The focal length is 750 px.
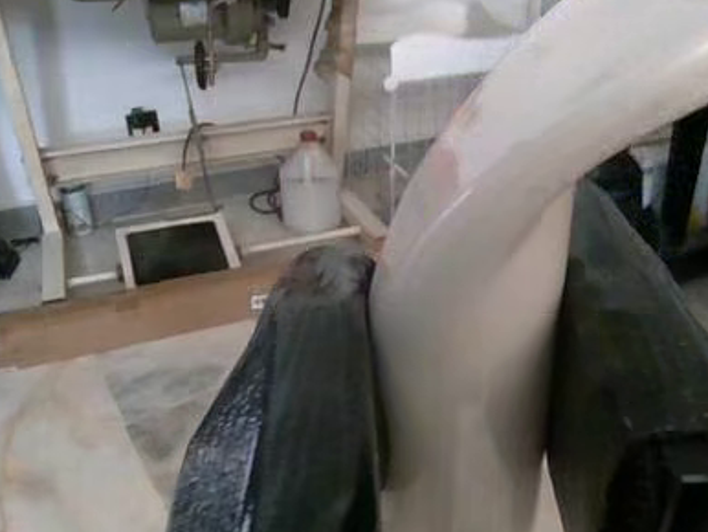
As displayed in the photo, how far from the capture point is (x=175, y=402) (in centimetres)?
128.3

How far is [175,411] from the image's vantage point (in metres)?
1.264

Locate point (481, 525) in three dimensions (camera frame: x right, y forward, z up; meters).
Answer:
(0.015, 0.088, -0.031)

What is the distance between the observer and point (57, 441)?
1208mm

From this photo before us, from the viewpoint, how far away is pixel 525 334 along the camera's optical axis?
69mm

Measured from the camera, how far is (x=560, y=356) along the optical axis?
2.78 inches

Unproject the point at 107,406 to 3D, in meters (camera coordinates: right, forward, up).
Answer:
(-0.426, 1.279, -0.242)

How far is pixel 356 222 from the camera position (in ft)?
5.705

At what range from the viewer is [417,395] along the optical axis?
75 mm

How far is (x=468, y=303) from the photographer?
0.219 feet

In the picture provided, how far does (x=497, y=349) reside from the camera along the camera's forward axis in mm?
69
